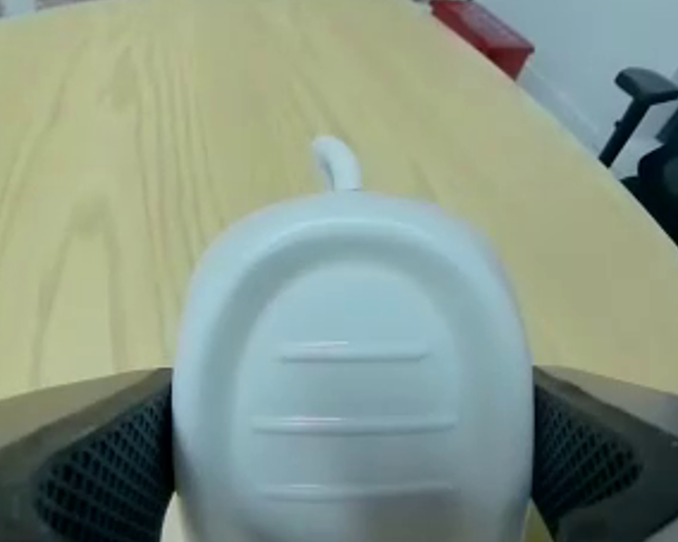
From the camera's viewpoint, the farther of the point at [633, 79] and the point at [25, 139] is the point at [633, 79].
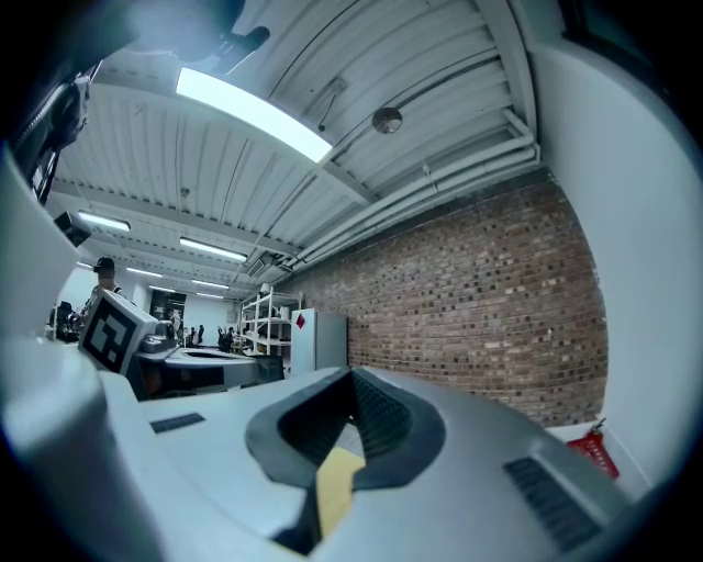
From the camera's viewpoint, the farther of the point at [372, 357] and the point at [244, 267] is the point at [244, 267].
